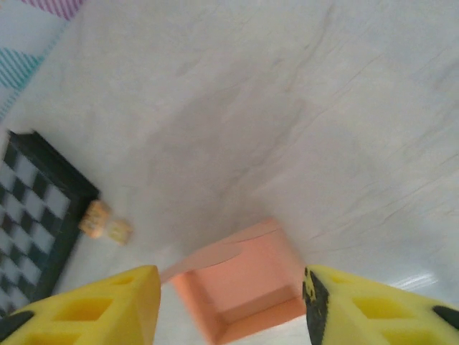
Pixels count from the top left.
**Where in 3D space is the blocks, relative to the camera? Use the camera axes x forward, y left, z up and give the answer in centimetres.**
[43.9, 20.3, -7.2]

